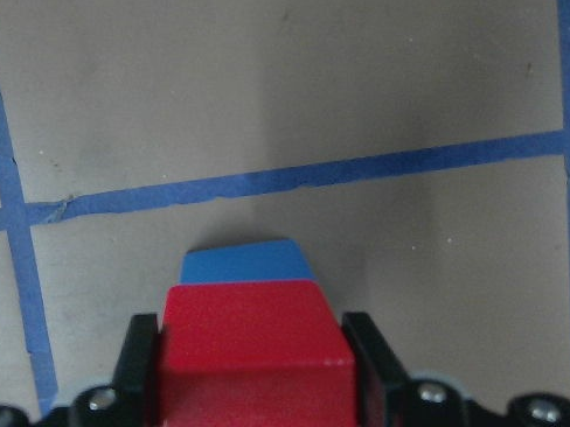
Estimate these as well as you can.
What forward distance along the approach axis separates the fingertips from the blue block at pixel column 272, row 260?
0.053 m
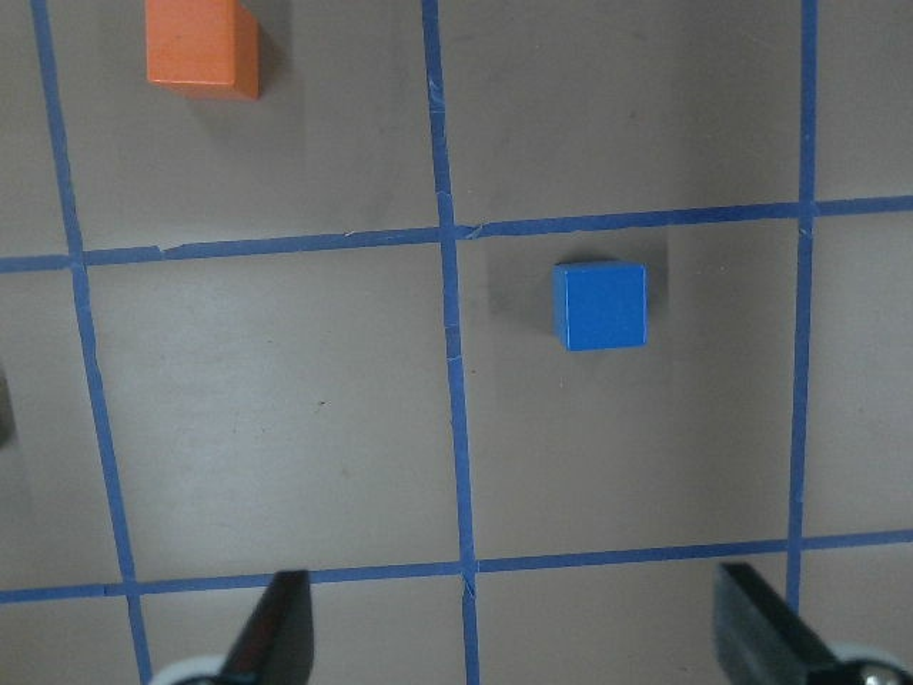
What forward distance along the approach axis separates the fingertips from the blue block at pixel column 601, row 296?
0.243 m
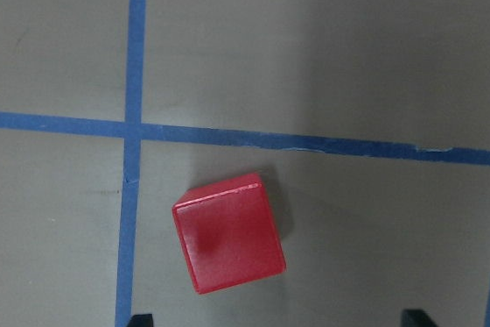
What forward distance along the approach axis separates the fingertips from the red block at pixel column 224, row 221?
0.049 m
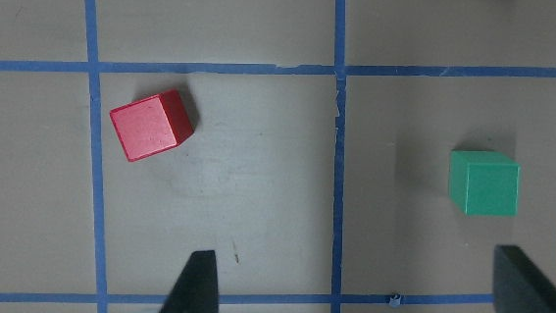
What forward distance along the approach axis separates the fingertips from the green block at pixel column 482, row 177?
0.250 m
